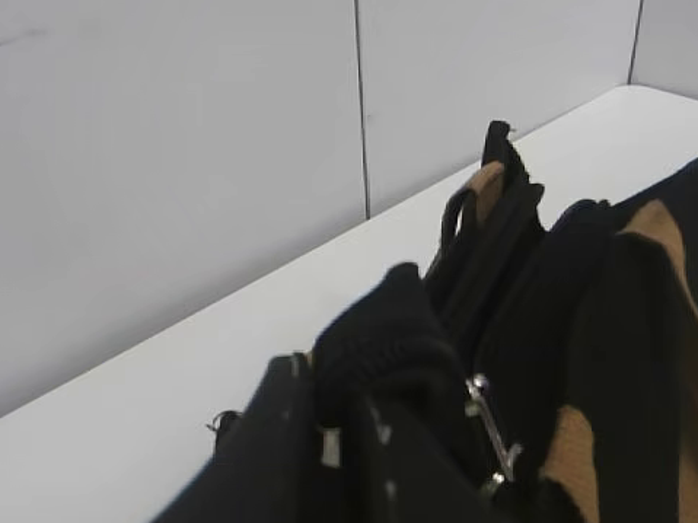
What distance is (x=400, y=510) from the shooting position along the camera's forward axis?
77mm

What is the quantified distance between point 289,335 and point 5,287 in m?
0.19

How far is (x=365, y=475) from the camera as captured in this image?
0.284 feet

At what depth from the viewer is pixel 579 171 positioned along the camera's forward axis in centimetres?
67.4

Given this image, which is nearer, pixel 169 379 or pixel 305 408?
pixel 305 408

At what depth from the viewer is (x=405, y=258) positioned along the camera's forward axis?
58.0 cm

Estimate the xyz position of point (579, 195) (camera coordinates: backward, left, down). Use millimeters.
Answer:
(-640, -201, -58)

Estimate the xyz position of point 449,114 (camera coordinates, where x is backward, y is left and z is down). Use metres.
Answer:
(-0.668, -0.094, -0.137)

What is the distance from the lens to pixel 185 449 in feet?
1.44

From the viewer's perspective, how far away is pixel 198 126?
0.49m

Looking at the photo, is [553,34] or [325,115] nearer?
[325,115]

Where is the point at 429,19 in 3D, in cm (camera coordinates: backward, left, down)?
(-59.7, -6.7, -20.3)

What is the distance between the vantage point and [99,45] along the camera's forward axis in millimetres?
422

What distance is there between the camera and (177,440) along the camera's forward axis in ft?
1.46

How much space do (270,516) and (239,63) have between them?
0.46 m

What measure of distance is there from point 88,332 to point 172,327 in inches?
2.33

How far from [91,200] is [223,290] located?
146 mm

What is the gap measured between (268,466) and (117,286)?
0.45 metres

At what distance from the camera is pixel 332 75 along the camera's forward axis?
0.55m

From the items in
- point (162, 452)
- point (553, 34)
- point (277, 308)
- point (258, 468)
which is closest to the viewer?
point (258, 468)

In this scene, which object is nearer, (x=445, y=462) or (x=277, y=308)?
(x=445, y=462)

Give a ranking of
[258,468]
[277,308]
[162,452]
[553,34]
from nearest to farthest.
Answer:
1. [258,468]
2. [162,452]
3. [277,308]
4. [553,34]

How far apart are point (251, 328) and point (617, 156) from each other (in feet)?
1.29
